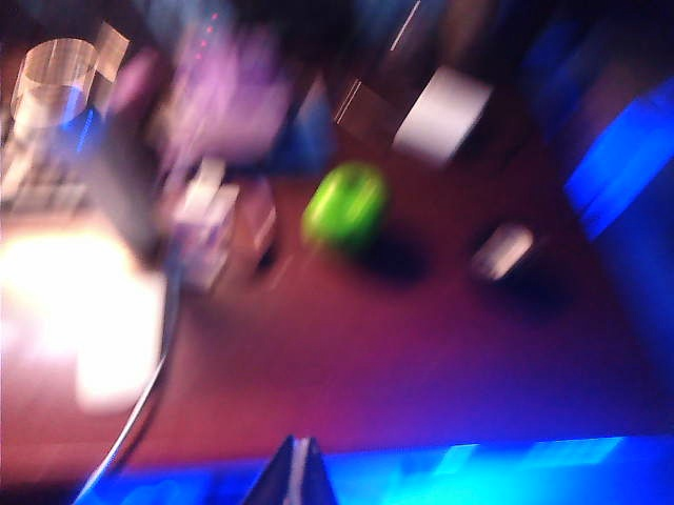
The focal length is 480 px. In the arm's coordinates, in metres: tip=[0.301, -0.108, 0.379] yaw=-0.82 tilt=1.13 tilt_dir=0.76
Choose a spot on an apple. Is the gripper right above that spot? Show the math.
Apple: at (347, 205)
Where the gripper would land: below the picture
Gap right in the picture ≈ 0.008 m
Gap up in the picture ≈ 0.291 m
Picture right, in the arm's axes = (cos(yaw), sin(yaw)) = (cos(-0.82), sin(-0.82)) = (0.682, -0.731)
Picture up, in the arm's axes = (-sin(yaw), cos(yaw)) = (0.731, 0.682)
Move = gap right · picture right + gap up · picture up = 0.008 · (0.682, -0.731) + 0.291 · (0.731, 0.682) = (0.218, 0.193) m
New position = tip + move = (0.301, -0.108) + (0.218, 0.193) = (0.519, 0.085) m
Distance to move = √(0.218² + 0.193²) = 0.291 m
Lined up (within 0.02 m)? 0.291 ≥ 0.02, so no
